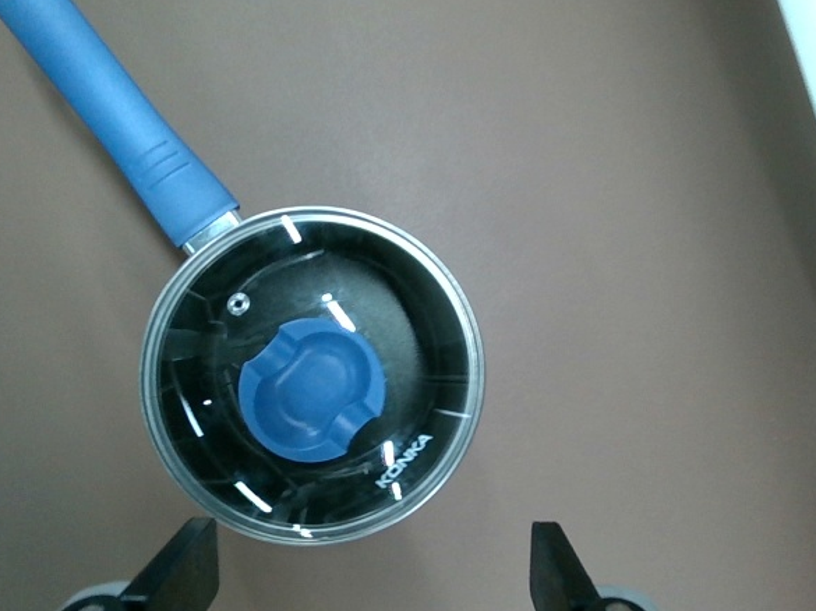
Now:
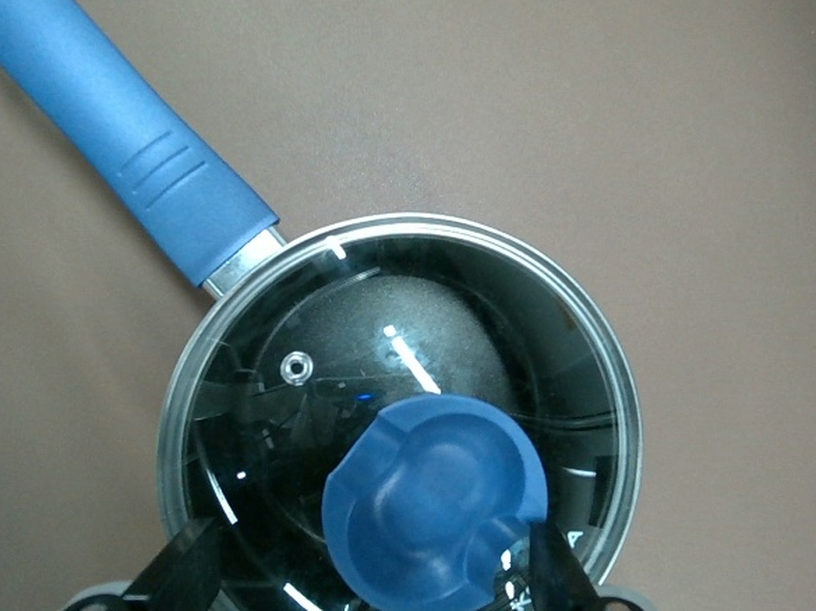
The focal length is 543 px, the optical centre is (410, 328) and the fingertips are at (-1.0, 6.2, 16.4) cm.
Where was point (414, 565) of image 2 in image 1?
[298, 430]
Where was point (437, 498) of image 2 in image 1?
[316, 388]
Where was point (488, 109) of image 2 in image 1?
[416, 134]
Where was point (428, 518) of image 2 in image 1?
[309, 400]
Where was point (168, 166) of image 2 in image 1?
[164, 164]
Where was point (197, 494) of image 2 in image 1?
[171, 413]
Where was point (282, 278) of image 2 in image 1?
[236, 246]
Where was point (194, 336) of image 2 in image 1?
[170, 282]
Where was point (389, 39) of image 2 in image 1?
[344, 77]
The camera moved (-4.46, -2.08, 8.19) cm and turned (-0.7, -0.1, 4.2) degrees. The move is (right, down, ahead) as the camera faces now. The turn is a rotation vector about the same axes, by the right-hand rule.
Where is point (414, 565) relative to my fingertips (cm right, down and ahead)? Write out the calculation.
In image 1: (298, 430)
Lens distortion: small
Corrected for the turn = (298, 430) rotated by (0.7, 0.1, -4.2) degrees = (307, 431)
Disparity in y = 431 - 565 = -134 px
Pixels from centre = 431 - 328 = 103 px
Depth = (focal length * move down - pixels from centre * move ahead) / disparity = (543 * (-2.08) - 103 * 8.19) / (-134) = (-1129.44 - 843.57) / (-134) = -1973.01 / (-134) = 14.7 cm
Right of the camera = (x - centre x) * depth / focal length = (414 - 410) * 14.7 / 543 = 0.1 cm
Down from the camera = (y - centre y) * depth / focal length = (565 - 328) * 14.7 / 543 = 6.4 cm
Offset = (right, down, depth) - fingertips = (0.1, 6.4, 14.7) - (-1.0, 6.2, 16.4) = (1.1, 0.2, -1.7) cm
Is that point where the fingertips would close? yes
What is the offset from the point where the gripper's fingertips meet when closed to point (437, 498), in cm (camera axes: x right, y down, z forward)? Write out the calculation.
In image 1: (316, 388)
Lens distortion: small
Corrected for the turn = (316, 388) rotated by (0.7, 0.1, -4.2) degrees = (321, 388)
Disparity in x = 321 - 437 = -116 px
Pixels from centre = 321 - 410 = -89 px
Depth = (focal length * move right - pixels from centre * move ahead) / disparity = (543 * (-4.46) - (-89) * 8.19) / (-116) = (-2421.78 - (-728.91)) / (-116) = -1692.87 / (-116) = 14.6 cm
Right of the camera = (x - centre x) * depth / focal length = (437 - 410) * 14.6 / 543 = 0.7 cm
Down from the camera = (y - centre y) * depth / focal length = (498 - 328) * 14.6 / 543 = 4.6 cm
Offset = (right, down, depth) - fingertips = (0.7, 4.6, 14.6) - (-1.0, 6.2, 16.4) = (1.7, -1.6, -1.8) cm
Is that point where the fingertips would close? maybe
